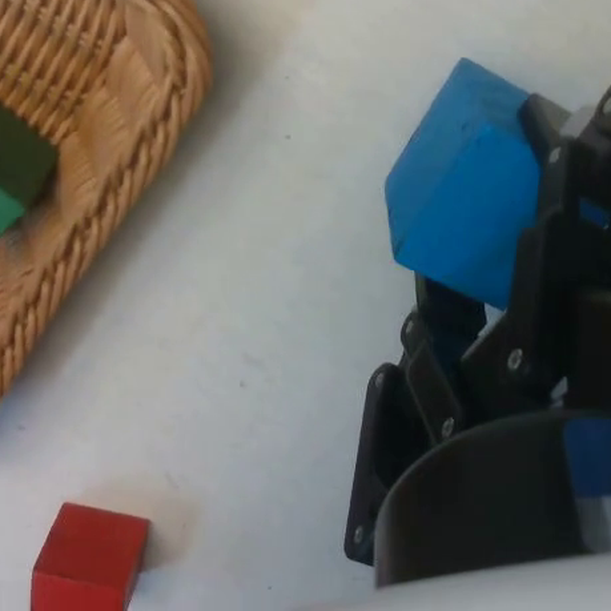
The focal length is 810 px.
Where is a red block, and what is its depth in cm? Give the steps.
Location: (88, 565)
Edges: (40, 554), (135, 573)
Apparent span = sqrt((135 - 40)**2 + (573 - 554)**2) = 97 px
Physical span ~ 5.0 cm
Distance from the camera = focal length * physical span / apparent span = 810 * 5.0 / 97 = 41.8 cm
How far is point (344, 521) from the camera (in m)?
0.46
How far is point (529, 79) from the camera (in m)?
0.32
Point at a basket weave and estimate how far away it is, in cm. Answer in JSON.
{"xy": [96, 57], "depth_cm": 31.0}
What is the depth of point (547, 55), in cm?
31.6
